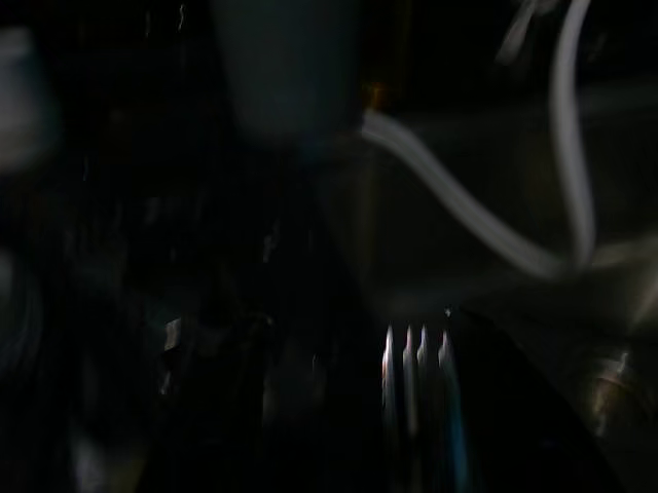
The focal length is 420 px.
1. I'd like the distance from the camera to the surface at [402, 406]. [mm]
91
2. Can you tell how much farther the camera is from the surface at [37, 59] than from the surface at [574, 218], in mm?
44
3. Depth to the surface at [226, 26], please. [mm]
312
